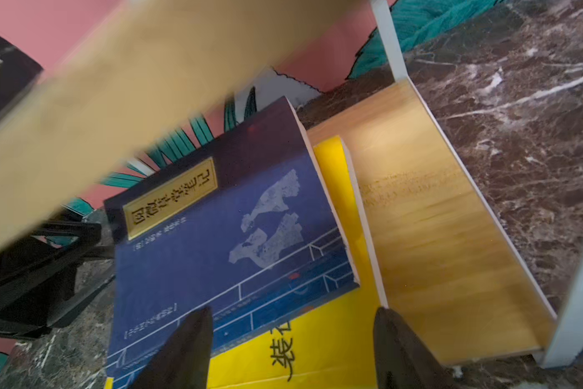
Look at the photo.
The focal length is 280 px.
Moving sideways at a steady speed, the yellow label at (170, 198) would exit the picture slowest by heading which way, left or right? Answer: Right
Which way should the camera pan to push the yellow label at (170, 198) further from the centre of the view, right or left? Answer: Right
